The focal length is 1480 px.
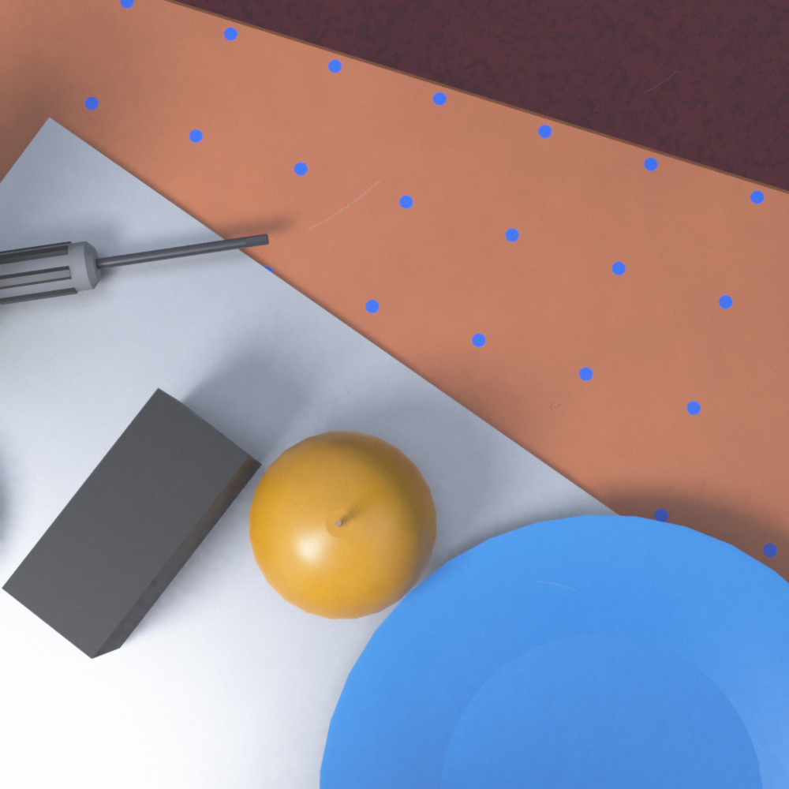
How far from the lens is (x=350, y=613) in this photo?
23.40 inches

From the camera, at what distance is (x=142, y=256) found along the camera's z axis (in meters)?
0.65

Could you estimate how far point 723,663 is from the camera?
2.082 feet

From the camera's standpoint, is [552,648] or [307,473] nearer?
[307,473]

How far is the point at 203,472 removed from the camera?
1.941 feet

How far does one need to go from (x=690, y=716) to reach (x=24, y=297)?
339 millimetres

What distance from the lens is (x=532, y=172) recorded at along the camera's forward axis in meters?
0.67

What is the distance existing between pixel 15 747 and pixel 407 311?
0.837ft

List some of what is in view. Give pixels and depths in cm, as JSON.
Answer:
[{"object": "block", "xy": [131, 526], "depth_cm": 59.0}]

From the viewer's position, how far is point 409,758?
24.78 inches

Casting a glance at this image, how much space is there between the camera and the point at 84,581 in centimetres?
58.8

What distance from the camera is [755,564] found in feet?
2.04

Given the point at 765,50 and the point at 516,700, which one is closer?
the point at 516,700

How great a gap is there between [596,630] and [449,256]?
0.18 meters

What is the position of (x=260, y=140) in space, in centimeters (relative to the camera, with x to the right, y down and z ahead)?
(-6.0, -11.5, 66.8)

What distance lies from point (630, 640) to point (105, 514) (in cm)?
23.0

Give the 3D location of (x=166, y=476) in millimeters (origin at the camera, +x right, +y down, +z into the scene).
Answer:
(-91, 33, 591)
